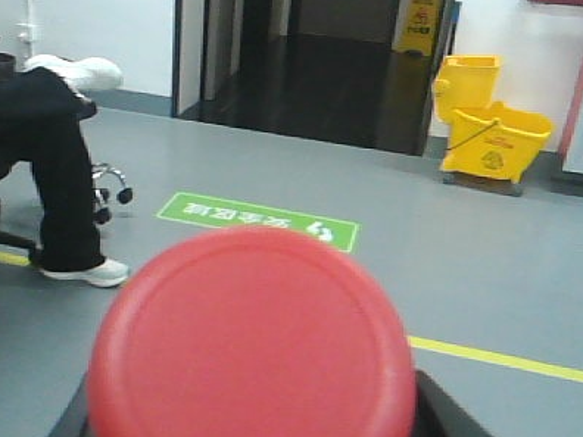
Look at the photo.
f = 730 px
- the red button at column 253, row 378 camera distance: 0.083 m
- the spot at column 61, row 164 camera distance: 2.149 m
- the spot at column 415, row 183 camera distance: 3.382 m
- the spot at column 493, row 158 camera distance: 3.310 m
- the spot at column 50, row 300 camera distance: 2.162 m
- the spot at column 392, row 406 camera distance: 0.083 m
